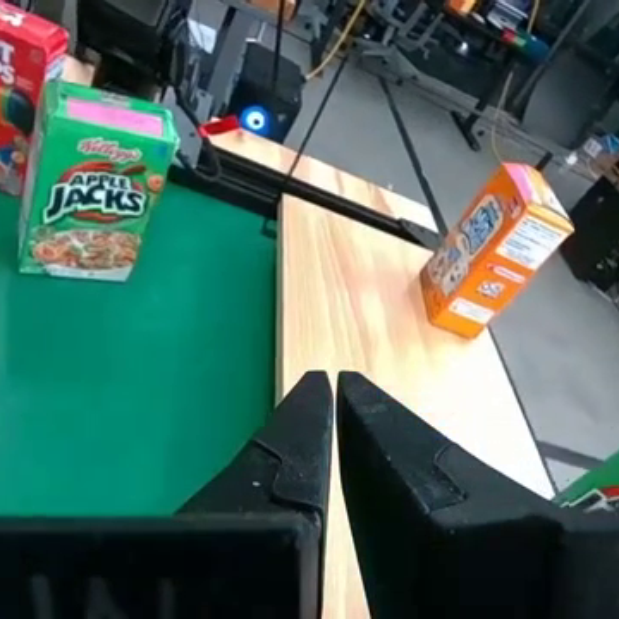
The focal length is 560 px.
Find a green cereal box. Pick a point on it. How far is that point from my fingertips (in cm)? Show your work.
Where the fingertips would meet: at (343, 403), depth ≈ 10.9 cm
Green cereal box: at (105, 147), depth ≈ 32.1 cm
Ahead = object depth - fingertip depth = 32.1 - 10.9 = 21.2 cm
Right of the fingertips ≈ -11.5 cm
Down from the fingertips ≈ -11.0 cm
Total distance = √(ahead² + right² + down²) = √(21.2² + (-11.5)² + (-11.0)²) = 26.5 cm
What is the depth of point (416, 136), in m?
3.827
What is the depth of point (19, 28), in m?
0.355
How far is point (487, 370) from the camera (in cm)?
44.1
